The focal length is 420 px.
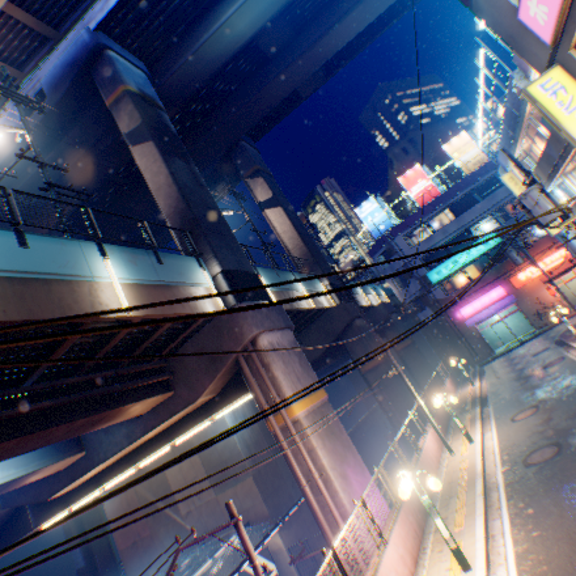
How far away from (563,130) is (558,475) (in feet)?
31.9

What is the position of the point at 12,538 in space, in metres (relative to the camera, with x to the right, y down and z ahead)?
(-14.09, 12.54, 22.45)

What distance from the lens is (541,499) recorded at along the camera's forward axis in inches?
492

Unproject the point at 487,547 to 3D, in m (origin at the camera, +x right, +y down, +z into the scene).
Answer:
(4.95, 6.37, 11.65)

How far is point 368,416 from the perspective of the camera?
55.2m

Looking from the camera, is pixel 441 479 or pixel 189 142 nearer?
pixel 441 479

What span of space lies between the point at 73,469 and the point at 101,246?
11815mm

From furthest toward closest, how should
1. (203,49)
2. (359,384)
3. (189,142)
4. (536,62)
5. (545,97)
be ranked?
(359,384)
(189,142)
(203,49)
(536,62)
(545,97)

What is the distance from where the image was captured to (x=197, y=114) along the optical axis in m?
29.2

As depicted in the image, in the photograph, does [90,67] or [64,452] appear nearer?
[64,452]

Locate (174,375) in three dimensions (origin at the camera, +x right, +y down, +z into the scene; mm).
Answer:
(-4534, 3319, 16948)

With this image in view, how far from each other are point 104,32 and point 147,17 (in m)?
2.46

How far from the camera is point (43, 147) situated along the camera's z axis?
22467mm

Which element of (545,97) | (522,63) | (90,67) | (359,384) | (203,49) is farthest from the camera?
(359,384)

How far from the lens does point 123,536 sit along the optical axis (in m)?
30.8

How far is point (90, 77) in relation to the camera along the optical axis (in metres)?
20.6

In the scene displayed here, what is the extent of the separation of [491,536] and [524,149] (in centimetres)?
2408

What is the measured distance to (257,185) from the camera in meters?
32.2

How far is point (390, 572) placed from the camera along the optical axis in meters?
11.1

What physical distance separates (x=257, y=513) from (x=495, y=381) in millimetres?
18114

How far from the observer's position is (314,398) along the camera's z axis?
16.9m

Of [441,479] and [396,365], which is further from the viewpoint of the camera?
[396,365]

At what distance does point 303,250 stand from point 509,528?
2111cm
